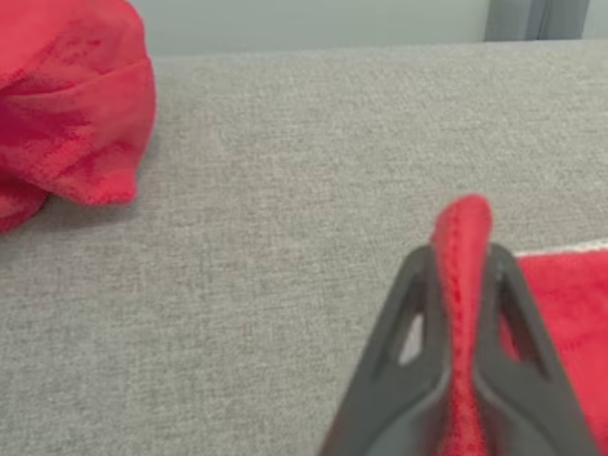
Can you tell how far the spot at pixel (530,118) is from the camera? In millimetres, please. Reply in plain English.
The spot at pixel (530,118) appears at a camera distance of 281 millimetres.

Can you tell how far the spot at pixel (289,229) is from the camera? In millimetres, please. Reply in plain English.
The spot at pixel (289,229) appears at a camera distance of 237 millimetres.

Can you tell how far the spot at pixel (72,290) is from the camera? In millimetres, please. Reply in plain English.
The spot at pixel (72,290) appears at a camera distance of 222 millimetres.

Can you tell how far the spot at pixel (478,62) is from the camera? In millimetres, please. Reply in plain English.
The spot at pixel (478,62) appears at a camera distance of 314 millimetres.

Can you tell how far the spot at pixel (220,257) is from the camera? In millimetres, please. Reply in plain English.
The spot at pixel (220,257) appears at a camera distance of 229 millimetres.

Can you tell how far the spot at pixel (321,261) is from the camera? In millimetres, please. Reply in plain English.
The spot at pixel (321,261) appears at a camera distance of 227 millimetres.

